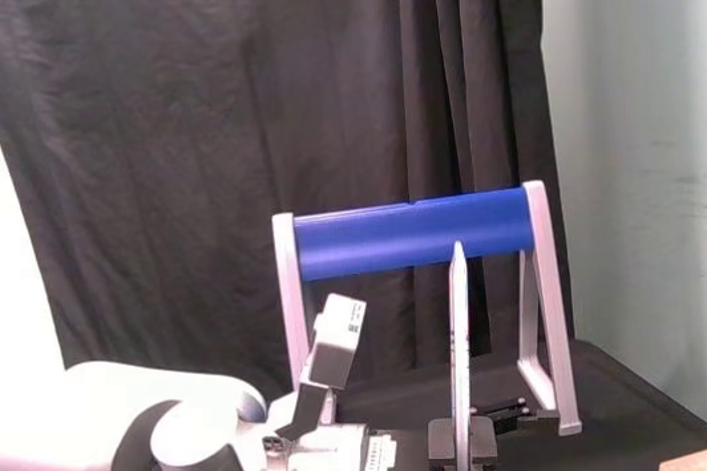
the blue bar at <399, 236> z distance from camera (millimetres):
569
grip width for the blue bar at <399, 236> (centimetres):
7
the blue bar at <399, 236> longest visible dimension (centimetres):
26
